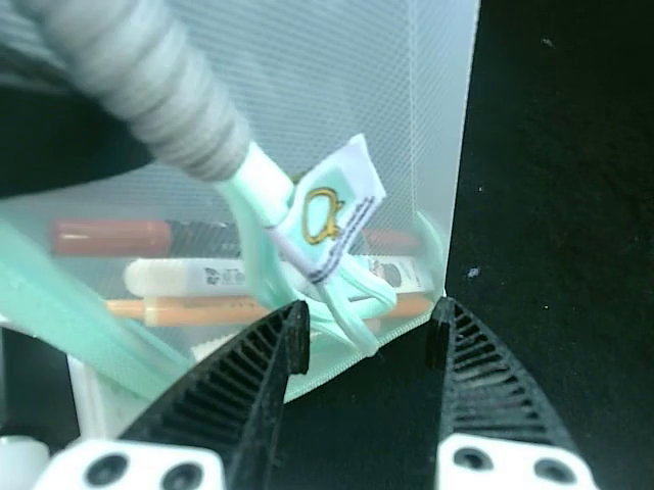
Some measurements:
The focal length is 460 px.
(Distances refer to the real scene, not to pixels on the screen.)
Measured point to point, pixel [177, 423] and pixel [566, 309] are 20.2 cm apart.
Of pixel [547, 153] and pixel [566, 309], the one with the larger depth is pixel [547, 153].
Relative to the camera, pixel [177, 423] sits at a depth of 8.7 cm.
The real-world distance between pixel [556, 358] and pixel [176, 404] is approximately 19.0 cm.
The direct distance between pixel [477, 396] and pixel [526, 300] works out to 15.9 cm.
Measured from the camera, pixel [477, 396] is 9.2 cm away.
